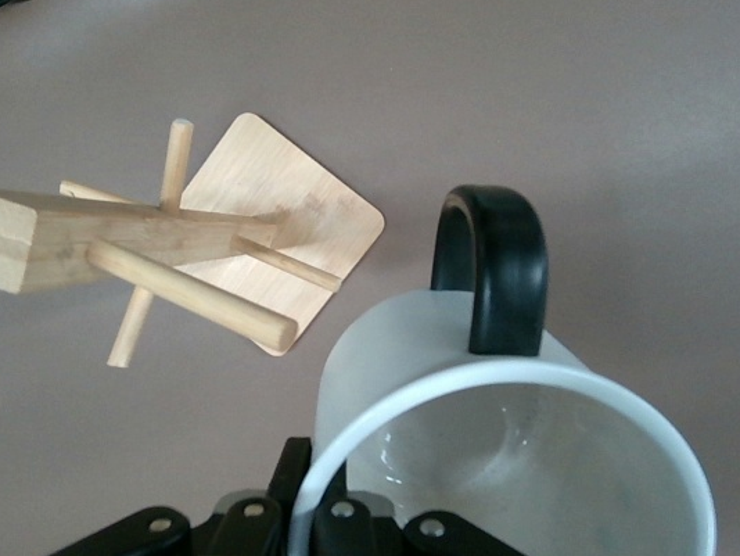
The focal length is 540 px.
Question: In terms of distance to the camera, which is greater: the spot at x=707, y=225 or the rack near x=107, y=244?
A. the rack near x=107, y=244
B. the spot at x=707, y=225
Answer: B. the spot at x=707, y=225

Question: Which object lies further away from the lens, the spot at x=78, y=452 or the cup near x=509, y=461?
A. the cup near x=509, y=461
B. the spot at x=78, y=452
Answer: B. the spot at x=78, y=452

Question: farther from camera: the spot at x=230, y=226 than the spot at x=128, y=451?
A. No
B. Yes
Answer: A. No

Question: I want to know how far the spot at x=250, y=162 is from the camera.
A. 8 cm
B. 25 cm
C. 47 cm
D. 14 cm
Answer: C. 47 cm

Question: what is distance between the cup near x=509, y=461 and the rack near x=107, y=244
A. 27 cm
B. 16 cm
C. 45 cm
Answer: B. 16 cm

Question: The spot at x=50, y=506 further away than the spot at x=234, y=233?
A. No
B. Yes
Answer: B. Yes

